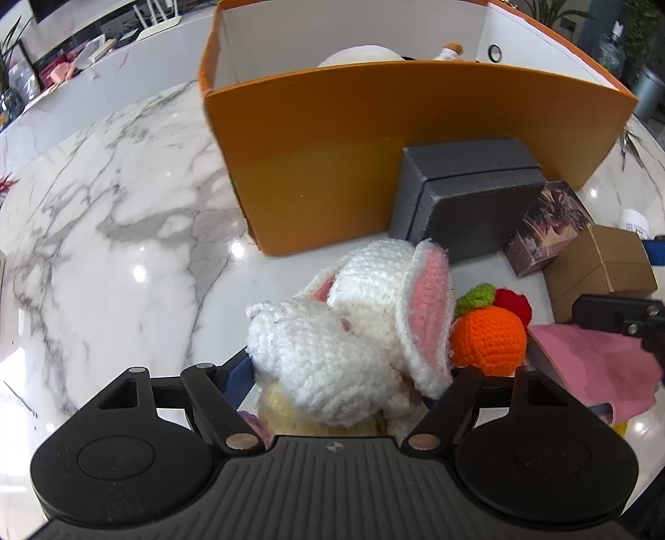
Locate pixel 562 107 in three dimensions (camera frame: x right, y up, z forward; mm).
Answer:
(129, 96, 120)

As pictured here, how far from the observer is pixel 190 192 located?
21.9 centimetres

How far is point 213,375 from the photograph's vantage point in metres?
0.097

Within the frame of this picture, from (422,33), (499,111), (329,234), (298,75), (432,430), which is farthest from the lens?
(422,33)

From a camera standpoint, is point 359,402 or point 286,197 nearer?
point 359,402

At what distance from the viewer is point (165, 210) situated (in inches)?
8.34

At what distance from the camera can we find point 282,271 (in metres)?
0.185

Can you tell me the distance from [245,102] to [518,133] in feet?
0.460

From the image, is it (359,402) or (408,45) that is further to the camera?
(408,45)

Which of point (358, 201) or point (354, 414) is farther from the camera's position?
point (358, 201)

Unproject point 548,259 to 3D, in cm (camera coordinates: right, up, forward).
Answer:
(13.6, 1.1, 16.3)

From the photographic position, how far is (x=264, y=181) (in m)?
0.130

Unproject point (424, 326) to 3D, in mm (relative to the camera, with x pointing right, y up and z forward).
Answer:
(29, -16, 98)

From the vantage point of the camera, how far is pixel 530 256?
160 mm

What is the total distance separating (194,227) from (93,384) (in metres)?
0.133

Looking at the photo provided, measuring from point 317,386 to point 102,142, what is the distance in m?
0.387

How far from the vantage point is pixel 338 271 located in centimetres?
13.2

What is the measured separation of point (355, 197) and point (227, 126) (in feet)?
0.251

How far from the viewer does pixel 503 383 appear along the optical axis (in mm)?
86

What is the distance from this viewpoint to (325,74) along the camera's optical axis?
0.091 m

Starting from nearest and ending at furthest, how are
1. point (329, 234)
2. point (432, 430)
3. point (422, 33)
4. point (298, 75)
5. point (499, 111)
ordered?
point (432, 430), point (298, 75), point (499, 111), point (329, 234), point (422, 33)

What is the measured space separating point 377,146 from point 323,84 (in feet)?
0.136

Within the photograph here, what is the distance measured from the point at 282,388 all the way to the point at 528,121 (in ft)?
0.567
